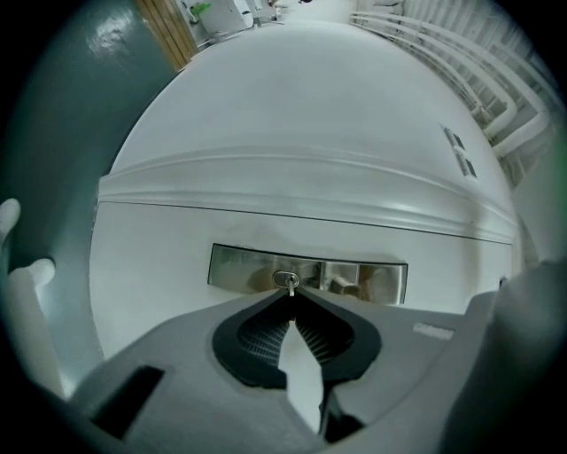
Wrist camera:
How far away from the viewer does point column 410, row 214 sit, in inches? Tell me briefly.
The depth of point column 410, row 214 is 6.9 inches.
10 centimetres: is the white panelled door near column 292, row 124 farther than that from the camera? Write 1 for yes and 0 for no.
1
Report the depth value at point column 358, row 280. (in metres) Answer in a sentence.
From where the picture was taken, point column 358, row 280 is about 0.169 metres away.
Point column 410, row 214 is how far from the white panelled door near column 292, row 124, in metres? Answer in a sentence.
The distance from the white panelled door near column 292, row 124 to point column 410, row 214 is 0.270 metres.
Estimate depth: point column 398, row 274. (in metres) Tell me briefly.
Point column 398, row 274 sits 0.167 metres from the camera.
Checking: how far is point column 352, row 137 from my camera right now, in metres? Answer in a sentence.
From the lens, point column 352, row 137 is about 0.212 metres away.
